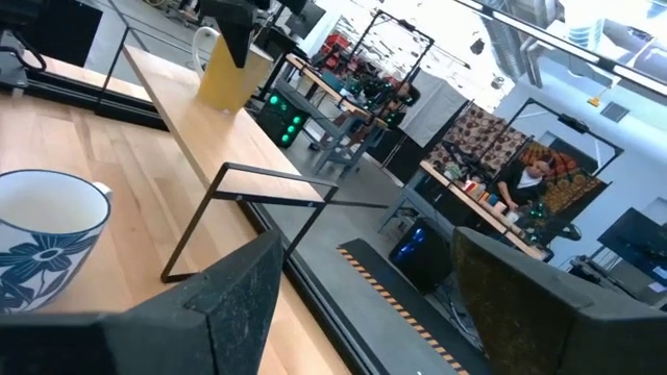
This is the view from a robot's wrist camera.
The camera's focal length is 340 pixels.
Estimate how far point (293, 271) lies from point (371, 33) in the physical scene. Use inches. Around 164.7 inches.
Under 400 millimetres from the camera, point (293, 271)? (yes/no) No.
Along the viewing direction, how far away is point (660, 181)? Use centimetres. I'd estimate 369.9 centimetres.
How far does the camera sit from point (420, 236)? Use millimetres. Somewhere near 2897 millimetres.
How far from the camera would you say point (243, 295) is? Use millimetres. The depth is 72 millimetres.
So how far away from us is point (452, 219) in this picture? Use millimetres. Roughly 3028 millimetres from the viewpoint.
